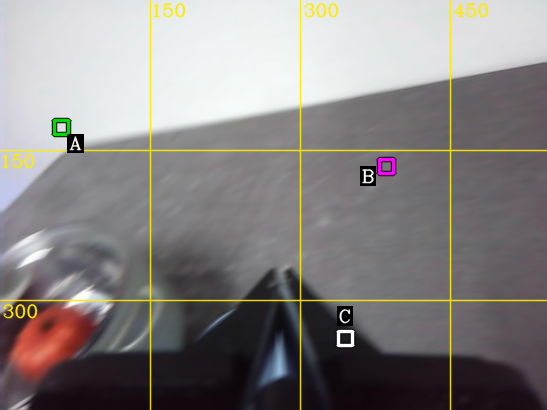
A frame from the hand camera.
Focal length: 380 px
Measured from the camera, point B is 564 mm away.
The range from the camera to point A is 990 mm.
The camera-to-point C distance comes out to 84 mm.
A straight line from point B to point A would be 845 mm long.
